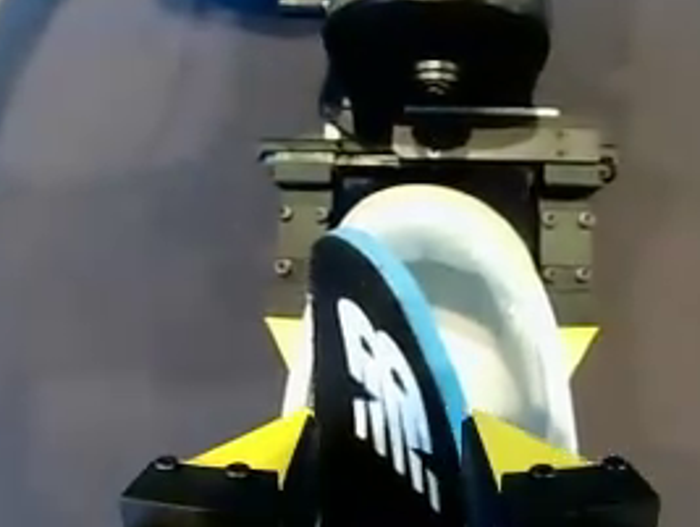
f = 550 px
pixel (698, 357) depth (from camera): 21.0 cm.
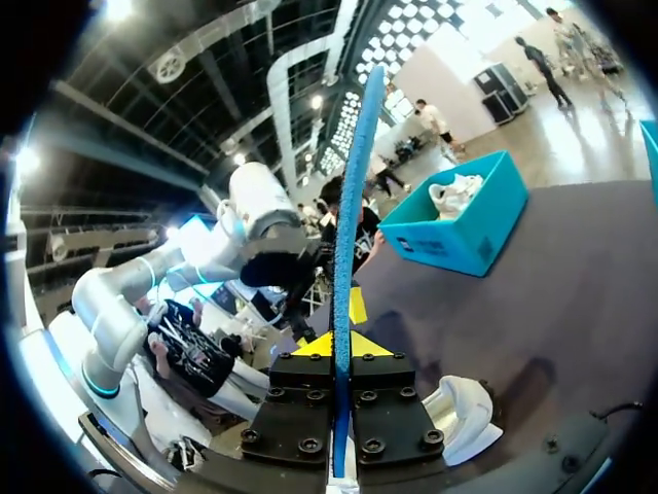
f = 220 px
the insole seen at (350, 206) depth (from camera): 7.6 cm.
